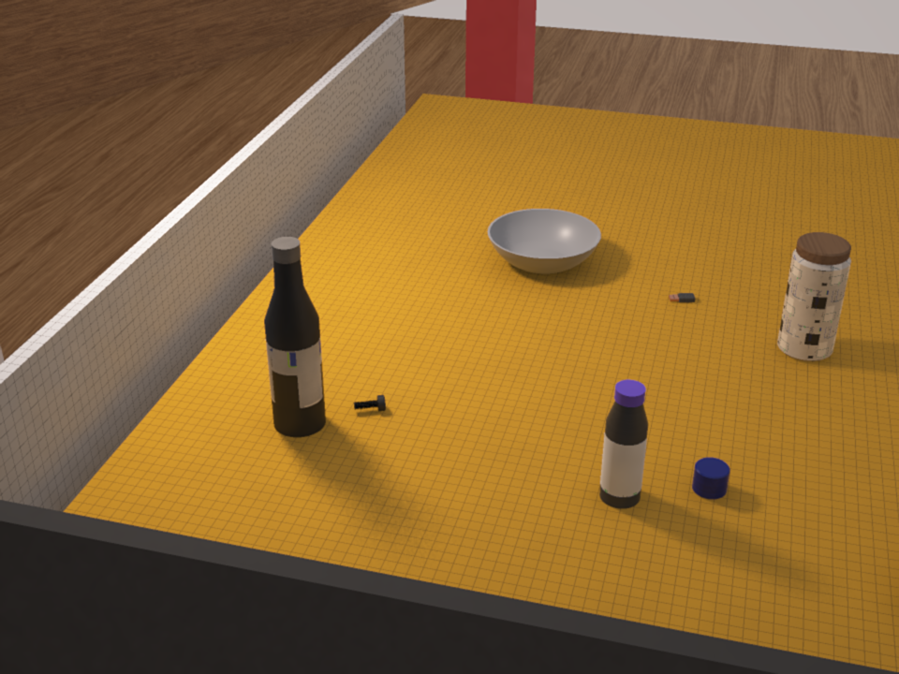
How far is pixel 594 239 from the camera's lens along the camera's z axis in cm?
167.2

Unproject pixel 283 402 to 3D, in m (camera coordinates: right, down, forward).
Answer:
(-0.185, 0.073, 1.297)

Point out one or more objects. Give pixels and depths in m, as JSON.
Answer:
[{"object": "cylinder", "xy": [711, 478], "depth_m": 1.211}, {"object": "bottle", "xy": [293, 347], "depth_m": 1.257}]

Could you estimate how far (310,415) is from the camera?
1.309 meters

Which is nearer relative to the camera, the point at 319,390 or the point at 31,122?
the point at 319,390

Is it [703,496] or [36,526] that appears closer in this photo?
[36,526]

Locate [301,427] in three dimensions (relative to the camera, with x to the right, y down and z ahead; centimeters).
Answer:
(-16.7, 10.2, 131.2)

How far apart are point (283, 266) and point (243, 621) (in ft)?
1.676

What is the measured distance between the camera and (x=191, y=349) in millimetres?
1543

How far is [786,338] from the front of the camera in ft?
4.775

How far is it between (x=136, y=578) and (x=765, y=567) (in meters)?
0.627

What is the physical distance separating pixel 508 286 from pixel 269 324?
1.523ft

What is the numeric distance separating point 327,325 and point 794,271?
1.954ft

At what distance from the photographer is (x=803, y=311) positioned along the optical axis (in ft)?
4.661

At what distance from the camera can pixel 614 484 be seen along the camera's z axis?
47.20 inches

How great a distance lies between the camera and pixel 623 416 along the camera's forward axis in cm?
116.0

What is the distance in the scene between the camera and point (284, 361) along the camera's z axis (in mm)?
1267

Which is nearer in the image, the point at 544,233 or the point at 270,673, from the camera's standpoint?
the point at 270,673
